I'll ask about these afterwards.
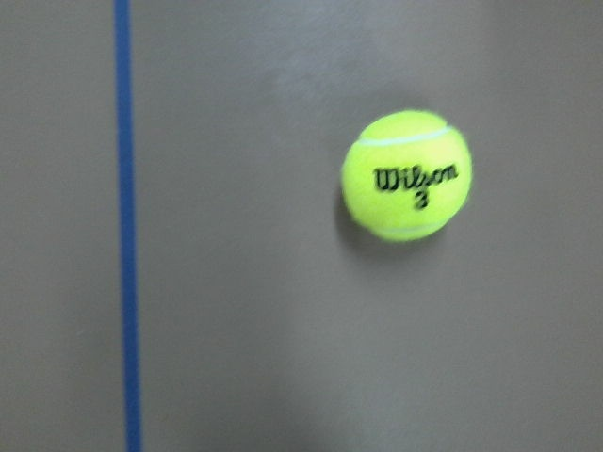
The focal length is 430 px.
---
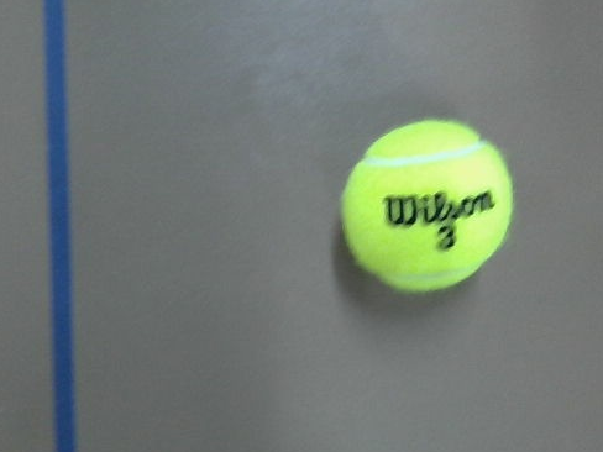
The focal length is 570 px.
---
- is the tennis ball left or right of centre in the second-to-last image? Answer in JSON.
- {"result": "right"}
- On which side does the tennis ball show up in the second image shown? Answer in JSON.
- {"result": "right"}
